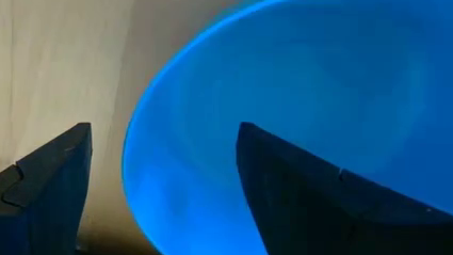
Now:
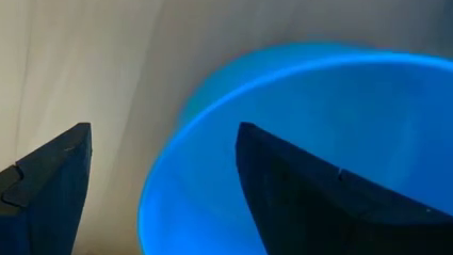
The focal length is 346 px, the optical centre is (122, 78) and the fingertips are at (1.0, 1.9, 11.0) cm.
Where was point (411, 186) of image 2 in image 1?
[417, 134]
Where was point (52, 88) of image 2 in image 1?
[40, 57]
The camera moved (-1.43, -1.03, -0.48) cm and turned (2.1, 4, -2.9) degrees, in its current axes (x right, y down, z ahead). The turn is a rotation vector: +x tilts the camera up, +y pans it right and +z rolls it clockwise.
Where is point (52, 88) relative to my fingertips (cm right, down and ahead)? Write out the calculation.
Match in image 1: (40, 57)
Lens distortion: small
With the camera's turn undone = (40, 57) rotated by (-2.1, -4, 2.9) degrees = (15, 65)
Disparity in x = 15 - 52 = -37 px
Pixels from centre = 15 - 122 = -107 px
Depth = (focal length * move right - pixels from centre * move ahead) / disparity = (346 * (-1.43) - (-107) * (-0.48)) / (-37) = (-494.78 - 51.36) / (-37) = -546.14 / (-37) = 14.8 cm
Right of the camera = (x - centre x) * depth / focal length = (52 - 122) * 14.8 / 346 = -3.0 cm
Down from the camera = (y - centre y) * depth / focal length = (88 - 78) * 14.8 / 346 = 0.4 cm
From the fingertips = (right, down, depth) - fingertips = (-3.0, 0.4, 14.8) - (1.0, 1.9, 11.0) = (-4.0, -1.5, 3.8) cm
Between the fingers? no
